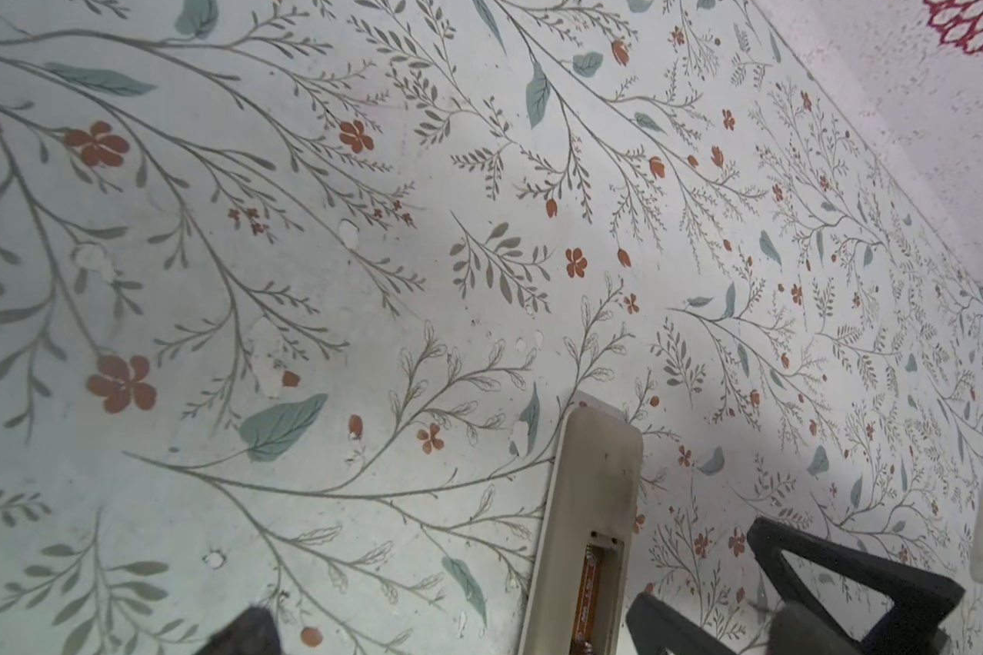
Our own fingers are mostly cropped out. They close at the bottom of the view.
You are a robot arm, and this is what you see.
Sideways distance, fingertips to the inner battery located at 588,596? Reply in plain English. Lining my fingers up with the inner battery located at 588,596 takes a sideways move of 3.1 cm to the right.
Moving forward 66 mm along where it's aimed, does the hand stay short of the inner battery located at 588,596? yes
